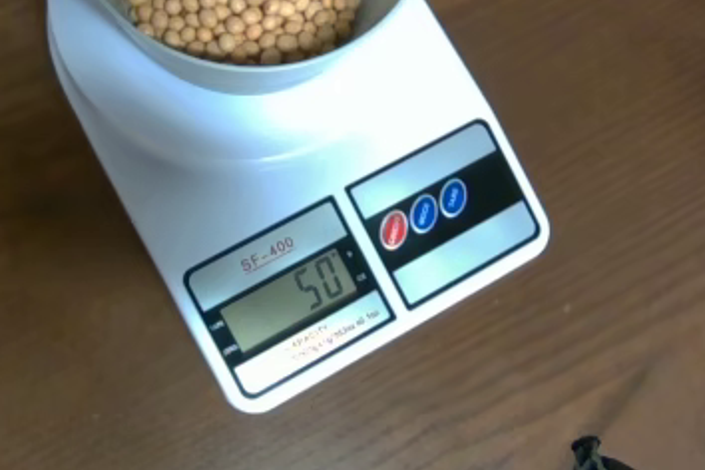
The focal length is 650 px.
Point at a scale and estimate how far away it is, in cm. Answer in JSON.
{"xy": [331, 204], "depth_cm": 25.6}
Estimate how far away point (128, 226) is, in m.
0.270
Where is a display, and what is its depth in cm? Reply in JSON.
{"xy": [309, 291], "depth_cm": 25.3}
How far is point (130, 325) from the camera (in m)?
0.263
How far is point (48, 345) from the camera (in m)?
0.259
